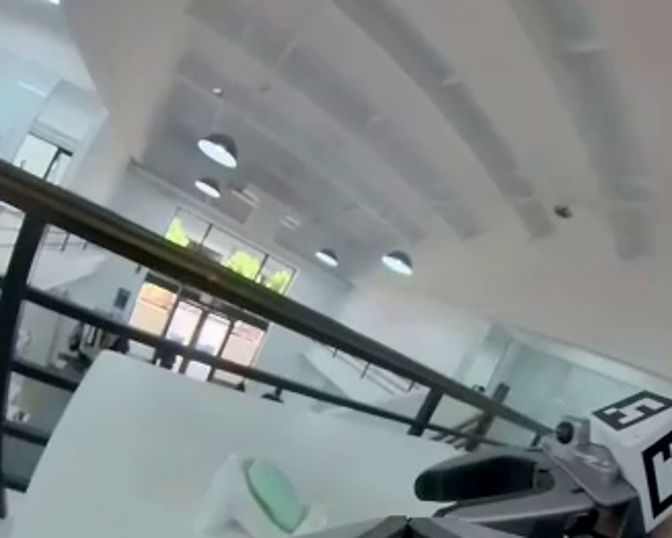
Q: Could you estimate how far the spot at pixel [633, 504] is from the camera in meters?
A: 0.09
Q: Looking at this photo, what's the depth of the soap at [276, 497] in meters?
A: 0.28
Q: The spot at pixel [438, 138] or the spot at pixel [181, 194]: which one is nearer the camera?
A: spot at pixel [438, 138]
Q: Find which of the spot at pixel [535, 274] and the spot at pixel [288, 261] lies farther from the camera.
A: spot at pixel [288, 261]
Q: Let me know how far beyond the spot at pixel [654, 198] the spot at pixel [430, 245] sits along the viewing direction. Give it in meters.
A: 4.31
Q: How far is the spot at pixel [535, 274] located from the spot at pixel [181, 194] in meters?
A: 8.05
